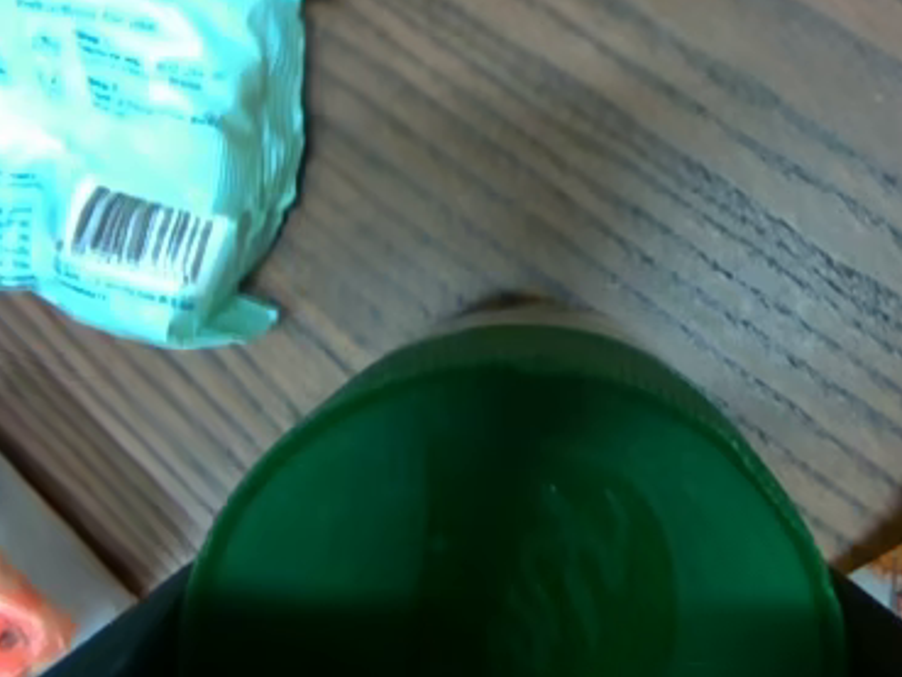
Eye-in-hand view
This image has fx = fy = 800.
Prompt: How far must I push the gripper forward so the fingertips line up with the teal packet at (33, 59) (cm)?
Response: About 6.4 cm.

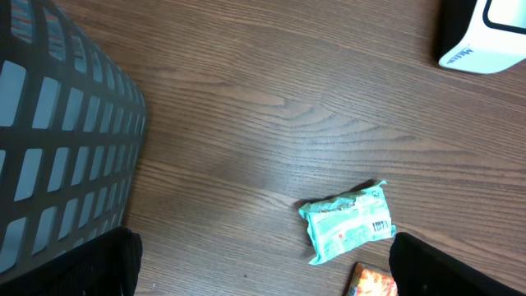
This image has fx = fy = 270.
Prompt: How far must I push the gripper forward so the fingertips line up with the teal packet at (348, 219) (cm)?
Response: About 19.0 cm.

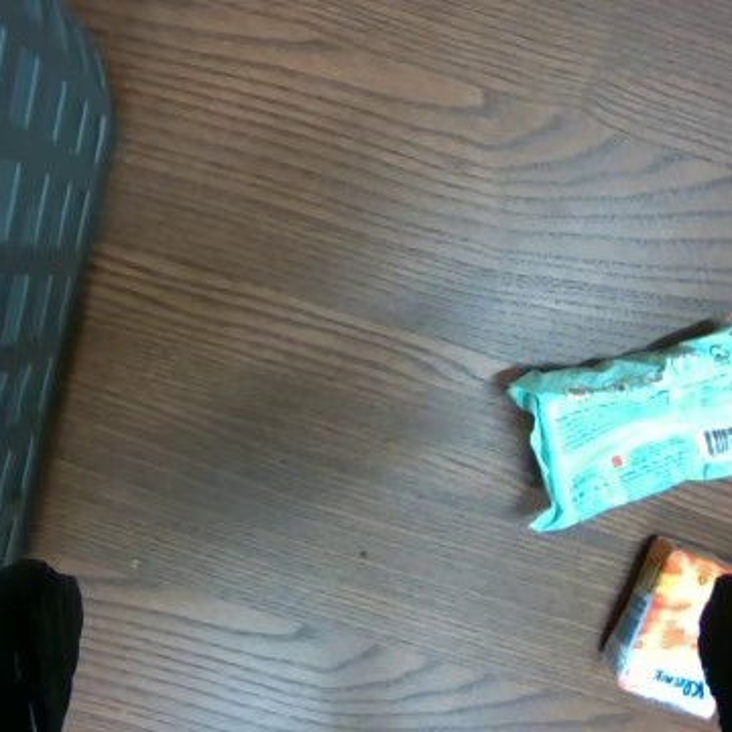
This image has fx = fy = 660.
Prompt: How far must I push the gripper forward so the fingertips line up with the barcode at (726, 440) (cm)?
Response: About 19.9 cm.

